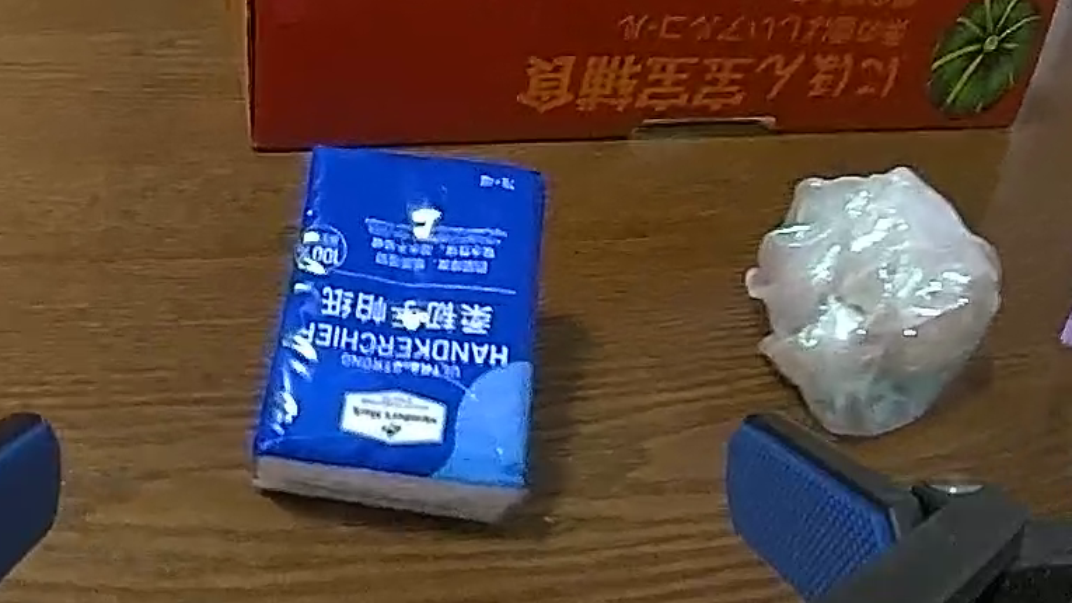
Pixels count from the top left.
1. How long would the tissue pack at (398, 396) be if I held it up to a ruler?
77 millimetres
2. Give the depth of the tissue pack at (398, 396) relative to the camera.
203 millimetres
3. width of the tissue pack at (398, 396)?
51 millimetres
4. Roughly how far is the tissue pack at (398, 396) from the red box at (359, 48) in the actual scene?
144 millimetres
